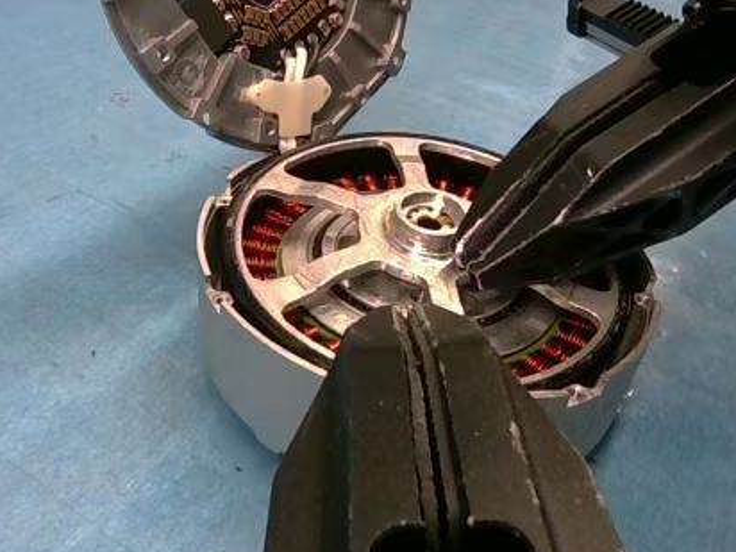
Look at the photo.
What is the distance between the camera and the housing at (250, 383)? 0.128 m.
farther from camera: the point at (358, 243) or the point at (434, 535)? The point at (358, 243).
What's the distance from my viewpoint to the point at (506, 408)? 0.075 m.
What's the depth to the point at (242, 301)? 0.129 m.
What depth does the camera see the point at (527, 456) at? 0.070 m.
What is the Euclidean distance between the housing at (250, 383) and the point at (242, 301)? 0.015 m.
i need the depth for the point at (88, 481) 0.130 m.
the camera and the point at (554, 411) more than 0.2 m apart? Nope.
